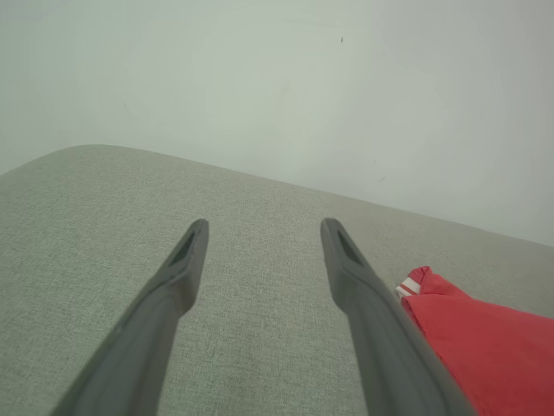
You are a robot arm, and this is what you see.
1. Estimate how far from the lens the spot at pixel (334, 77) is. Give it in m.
Estimated at 0.559 m.
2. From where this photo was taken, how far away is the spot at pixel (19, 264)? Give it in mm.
I'd say 212 mm.
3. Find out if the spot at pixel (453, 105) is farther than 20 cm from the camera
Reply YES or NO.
YES
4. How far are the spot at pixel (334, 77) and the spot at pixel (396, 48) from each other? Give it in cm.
That's roughly 12.0 cm.
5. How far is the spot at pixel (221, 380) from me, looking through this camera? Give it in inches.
It's 7.1 in away.
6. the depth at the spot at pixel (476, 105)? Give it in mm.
Maybe 583 mm.
